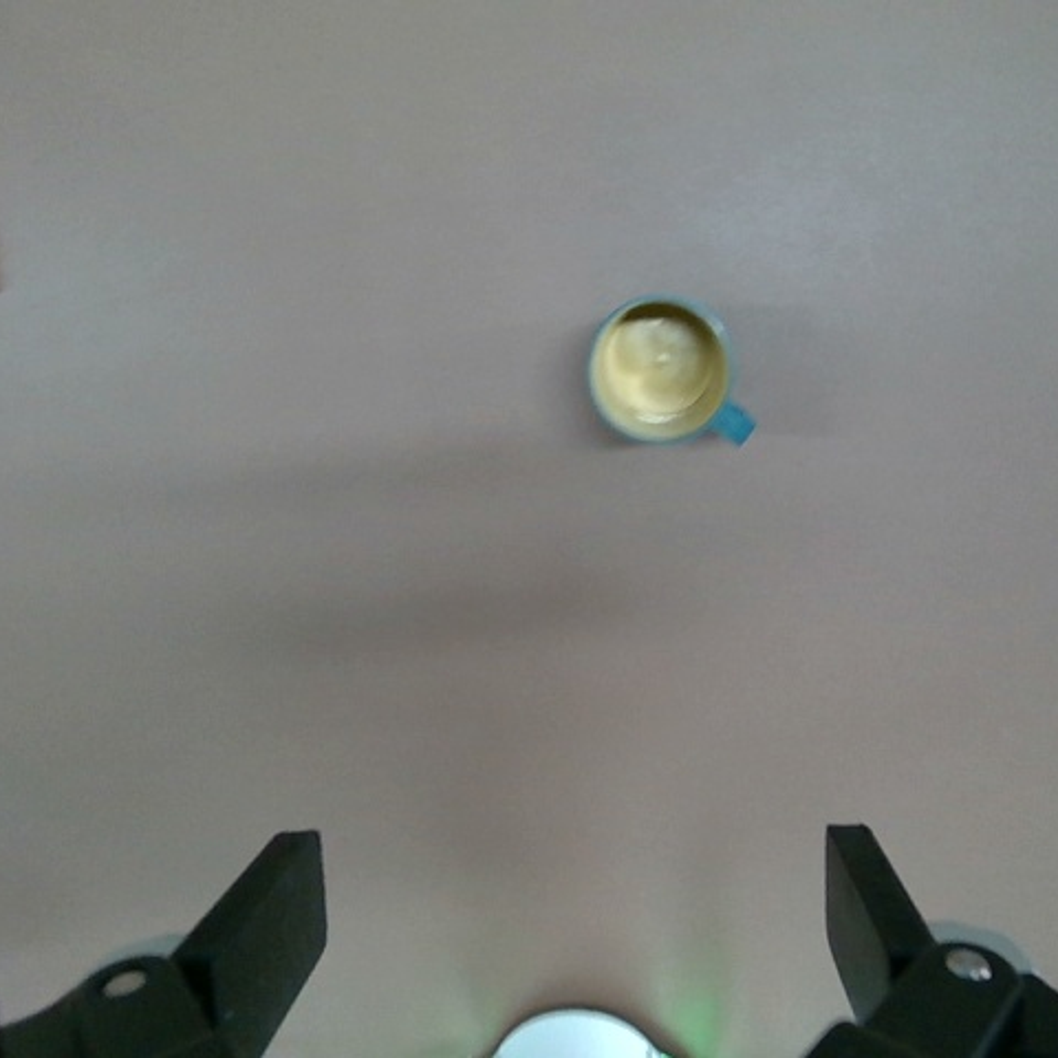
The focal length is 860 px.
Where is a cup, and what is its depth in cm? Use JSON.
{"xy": [662, 358], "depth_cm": 56.8}
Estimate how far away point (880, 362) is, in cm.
56.6
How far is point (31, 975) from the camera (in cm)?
70.6
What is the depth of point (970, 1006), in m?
0.097
